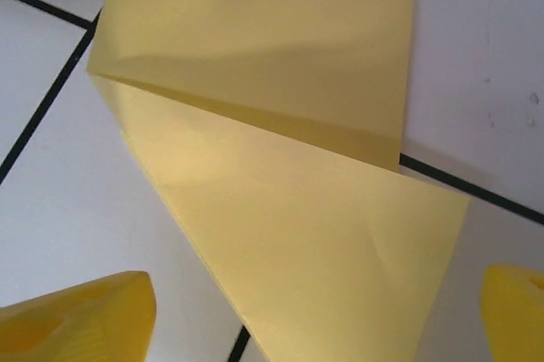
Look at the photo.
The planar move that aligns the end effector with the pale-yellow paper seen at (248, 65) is 2 cm to the left and 3 cm up.
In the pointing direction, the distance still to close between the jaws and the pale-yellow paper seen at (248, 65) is 8 cm.
